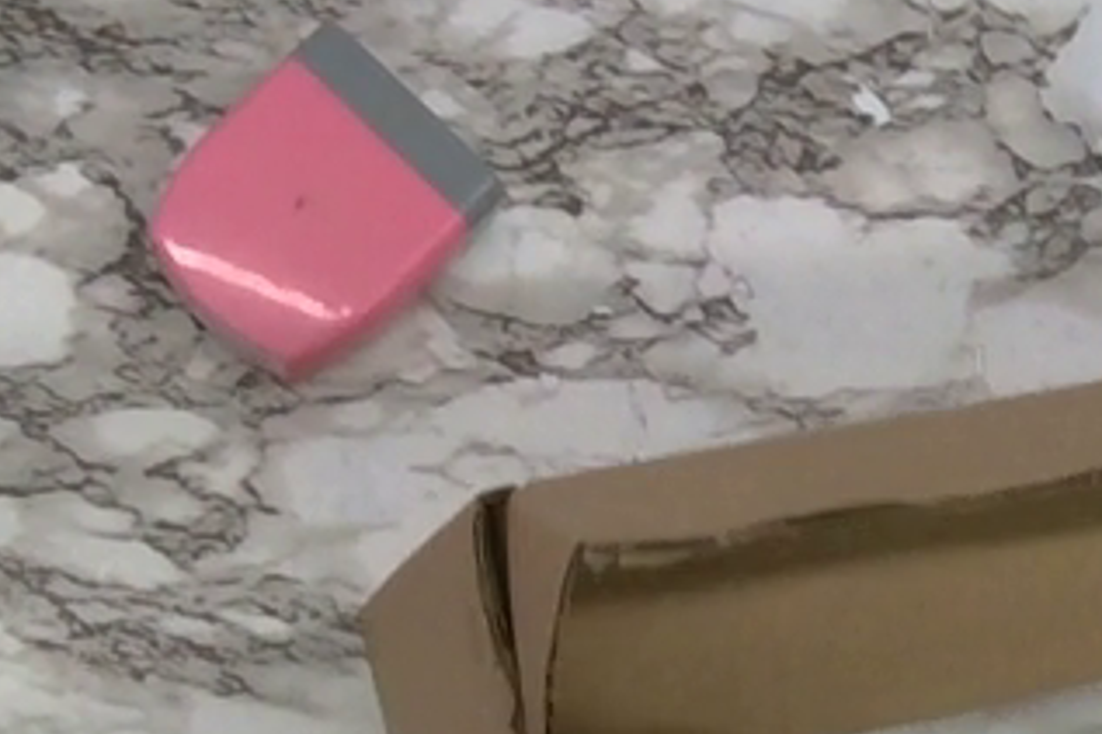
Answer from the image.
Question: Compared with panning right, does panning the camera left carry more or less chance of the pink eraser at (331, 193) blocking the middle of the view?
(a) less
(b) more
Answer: b

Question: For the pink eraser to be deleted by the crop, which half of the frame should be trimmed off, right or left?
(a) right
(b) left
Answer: b

